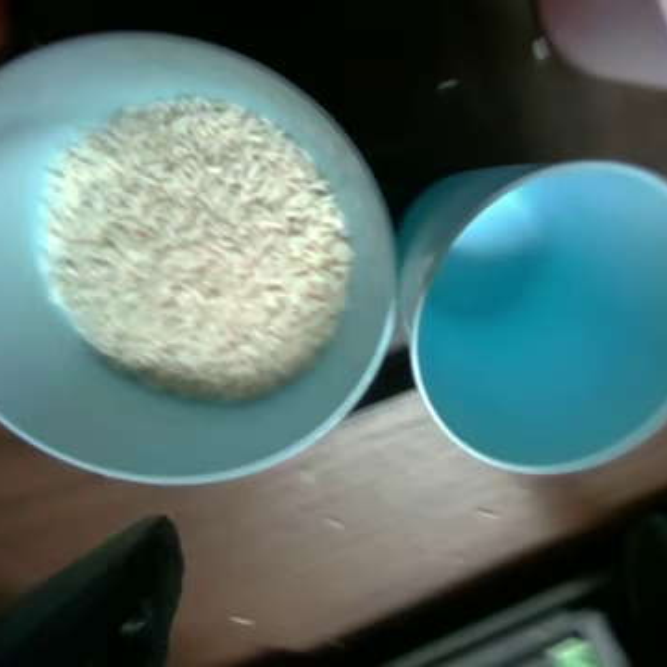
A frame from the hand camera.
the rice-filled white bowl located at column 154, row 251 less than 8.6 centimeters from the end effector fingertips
No.
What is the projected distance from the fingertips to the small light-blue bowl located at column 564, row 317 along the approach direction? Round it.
11 centimeters.
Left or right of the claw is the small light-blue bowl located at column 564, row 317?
Right.
